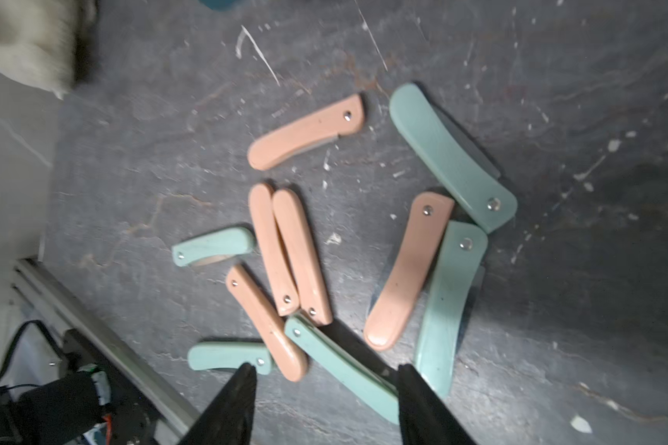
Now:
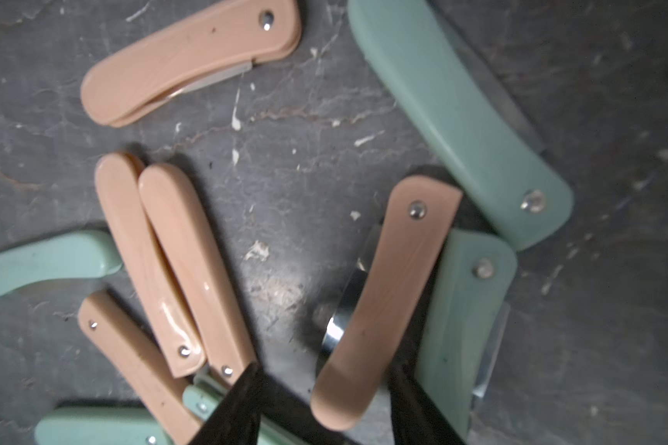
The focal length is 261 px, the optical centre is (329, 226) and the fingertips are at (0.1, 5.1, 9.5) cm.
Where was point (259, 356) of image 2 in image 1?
[331, 306]
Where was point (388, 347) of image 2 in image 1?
[412, 293]
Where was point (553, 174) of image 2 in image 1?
[505, 189]
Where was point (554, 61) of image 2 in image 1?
[505, 129]
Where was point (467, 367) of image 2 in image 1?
[456, 304]
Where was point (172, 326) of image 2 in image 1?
[281, 282]
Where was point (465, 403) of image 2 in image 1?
[456, 326]
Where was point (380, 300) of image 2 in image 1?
[406, 264]
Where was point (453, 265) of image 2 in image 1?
[448, 241]
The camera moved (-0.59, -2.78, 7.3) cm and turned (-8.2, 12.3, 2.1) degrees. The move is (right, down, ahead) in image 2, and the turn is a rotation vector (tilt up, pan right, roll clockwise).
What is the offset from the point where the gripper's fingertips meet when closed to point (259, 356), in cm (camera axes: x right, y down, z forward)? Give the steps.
Match in image 1: (331, 306)
Lens distortion: small
With the camera's turn undone = (331, 306) rotated by (8.2, -12.3, -2.1) degrees = (277, 269)
Disparity in y = 269 − 356 = -87 px
Pixels from centre = 269 − 226 = 43 px
Depth = (focal length × move down − pixels from centre × move ahead) ÷ disparity = (261 × (-2.78) − 43 × 7.3) ÷ (-87) = (-725.58 − 313.9) ÷ (-87) = -1039.48 ÷ (-87) = 11.9 cm
Right of the camera ≈ -3.2 cm
Down from the camera ≈ 5.6 cm
From the fingertips = (right, down, depth) − fingertips = (-3.2, 5.6, 11.9) − (0.1, 5.1, 9.5) = (-3.3, 0.5, 2.4) cm
Between the fingers? no
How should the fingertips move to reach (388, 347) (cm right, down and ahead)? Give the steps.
Match in image 1: (412, 293)
Lens distortion: small
With the camera's turn undone = (412, 293) rotated by (8.2, -12.3, -2.1) degrees = (354, 250)
Disparity in y = 250 − 347 = -97 px
Pixels from centre = 250 − 226 = 24 px
Depth = (focal length × move down − pixels from centre × move ahead) ÷ disparity = (261 × (-2.78) − 24 × 7.3) ÷ (-97) = (-725.58 − 175.2) ÷ (-97) = -900.78 ÷ (-97) = 9.3 cm
Right of the camera ≈ 2.1 cm
Down from the camera ≈ 4.0 cm
From the fingertips = (right, down, depth) − fingertips = (2.1, 4.0, 9.3) − (0.1, 5.1, 9.5) = (2.0, -1.1, -0.2) cm
Between the fingers? maybe
